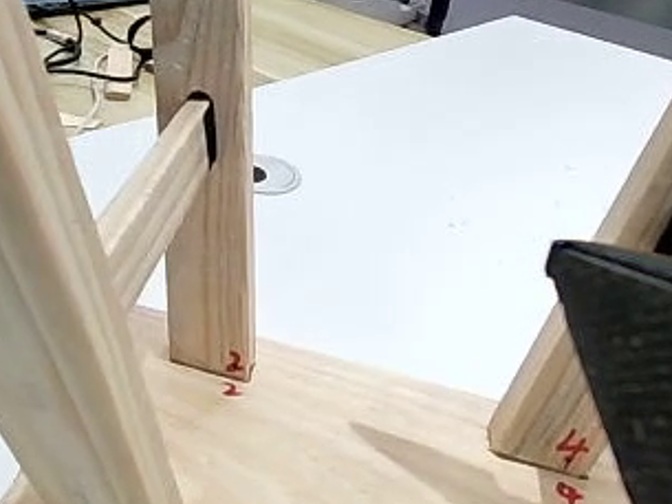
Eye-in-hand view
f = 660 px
Which is nearer in depth, the spot at <554, 174> or the spot at <157, 476>?
=> I'd say the spot at <157, 476>.
How far into the scene is the spot at <128, 80>, counting from the camera?
=> Estimated at 60.1 centimeters.
What's the depth to the spot at <47, 300>?
=> Looks like 11.4 centimeters.
Who's farther from the camera here, the spot at <126, 397> or the spot at <71, 31>?
=> The farther one is the spot at <71, 31>.
What's the range from the camera to the spot at <527, 192>?
=> About 53.0 centimeters.
